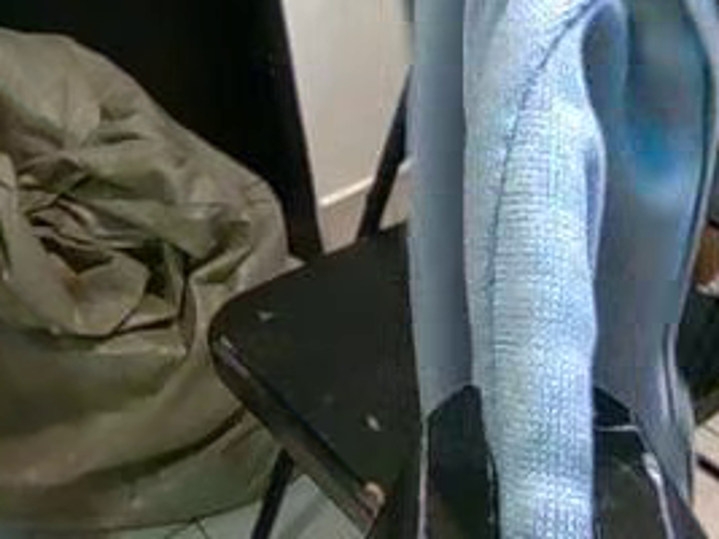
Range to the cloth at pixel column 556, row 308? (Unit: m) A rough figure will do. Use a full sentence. Looking through the camera, the cloth at pixel column 556, row 308 is about 0.08m away.
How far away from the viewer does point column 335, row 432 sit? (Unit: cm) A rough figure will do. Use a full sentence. Along the camera's viewing axis, point column 335, row 432 is 86cm out.
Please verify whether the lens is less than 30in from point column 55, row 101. No.
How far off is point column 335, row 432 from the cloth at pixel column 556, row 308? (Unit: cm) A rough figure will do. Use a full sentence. The Euclidean distance from the cloth at pixel column 556, row 308 to point column 335, row 432 measures 79cm.
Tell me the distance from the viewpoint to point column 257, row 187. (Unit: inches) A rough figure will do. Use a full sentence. The distance from the camera to point column 257, row 187 is 48in.
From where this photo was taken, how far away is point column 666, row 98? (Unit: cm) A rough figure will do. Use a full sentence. The z-distance from the camera to point column 666, row 98 is 12cm.
